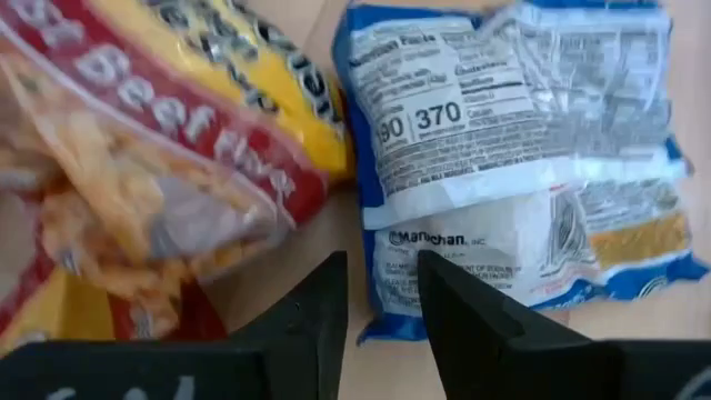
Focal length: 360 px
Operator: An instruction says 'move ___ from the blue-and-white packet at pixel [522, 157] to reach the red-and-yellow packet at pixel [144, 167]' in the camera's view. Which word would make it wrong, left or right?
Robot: right
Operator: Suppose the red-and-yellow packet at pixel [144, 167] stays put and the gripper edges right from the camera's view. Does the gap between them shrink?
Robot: no
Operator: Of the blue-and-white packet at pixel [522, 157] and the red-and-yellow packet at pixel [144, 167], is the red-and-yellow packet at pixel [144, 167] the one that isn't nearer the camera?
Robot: no
